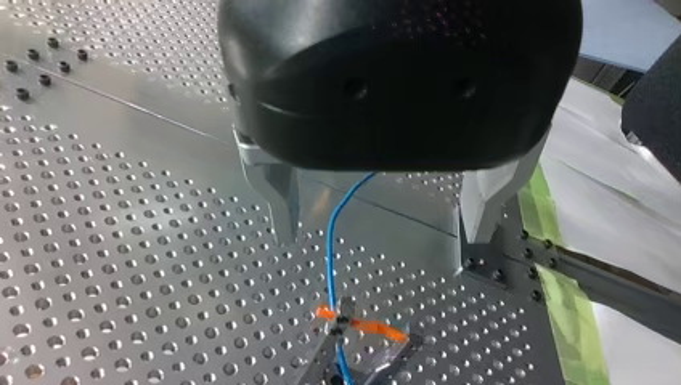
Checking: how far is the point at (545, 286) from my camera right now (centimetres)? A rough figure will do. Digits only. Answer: 49
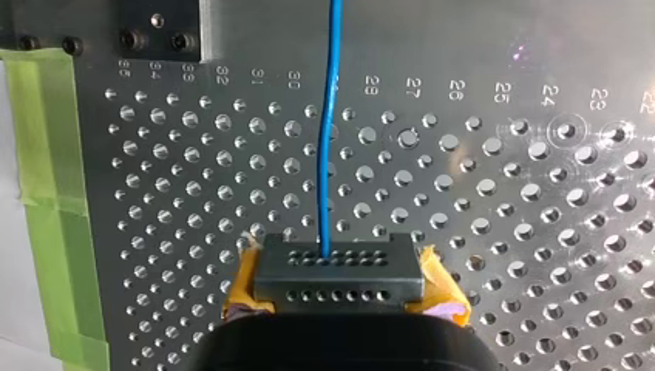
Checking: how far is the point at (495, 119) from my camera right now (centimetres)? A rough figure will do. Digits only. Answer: 22
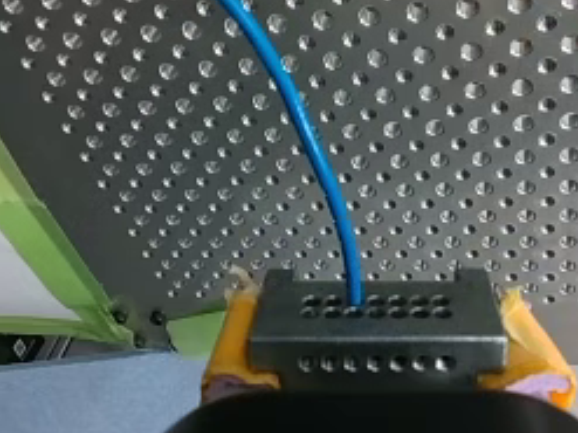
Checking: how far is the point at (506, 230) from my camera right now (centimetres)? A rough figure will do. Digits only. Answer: 36
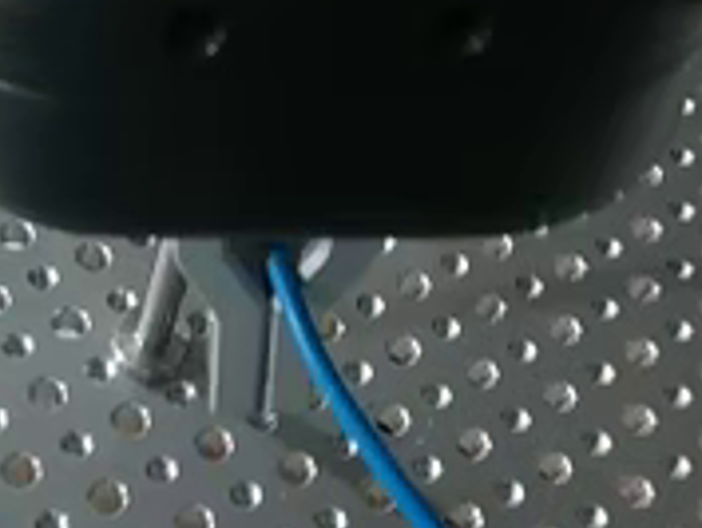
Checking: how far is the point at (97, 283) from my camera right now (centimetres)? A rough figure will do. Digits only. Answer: 29
